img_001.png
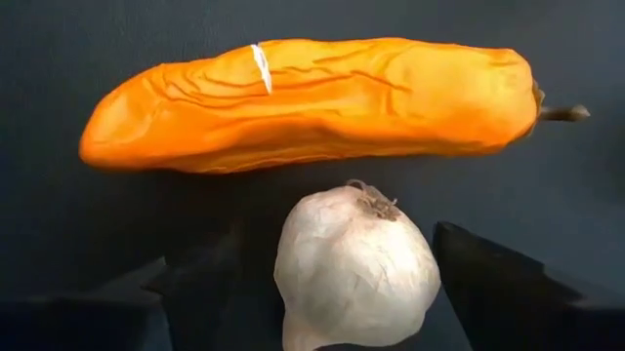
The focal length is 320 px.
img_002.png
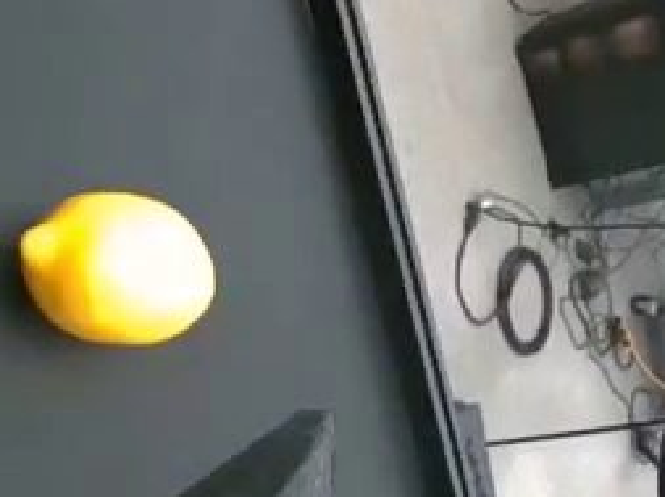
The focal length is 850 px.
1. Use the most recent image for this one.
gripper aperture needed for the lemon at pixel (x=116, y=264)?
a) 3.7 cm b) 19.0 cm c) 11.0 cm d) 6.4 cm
d) 6.4 cm
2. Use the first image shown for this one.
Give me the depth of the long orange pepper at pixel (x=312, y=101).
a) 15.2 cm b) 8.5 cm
b) 8.5 cm
